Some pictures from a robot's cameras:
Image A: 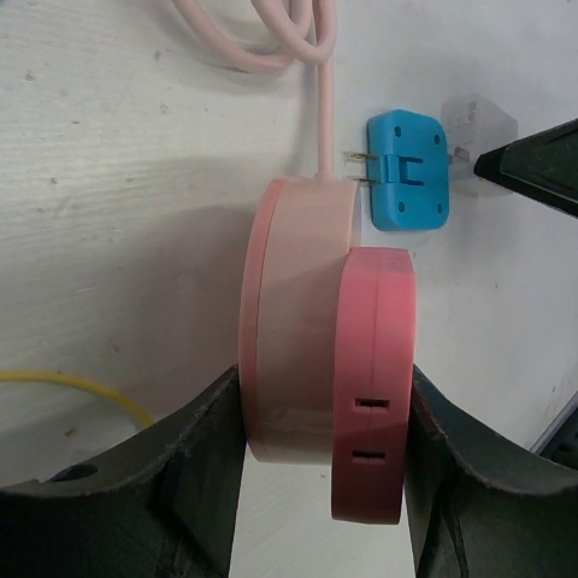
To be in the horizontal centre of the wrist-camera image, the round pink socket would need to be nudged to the left.
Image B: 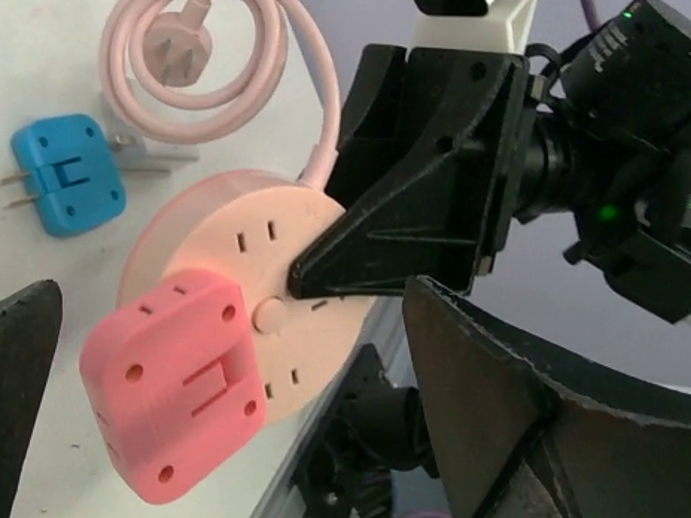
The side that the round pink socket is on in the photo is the left.
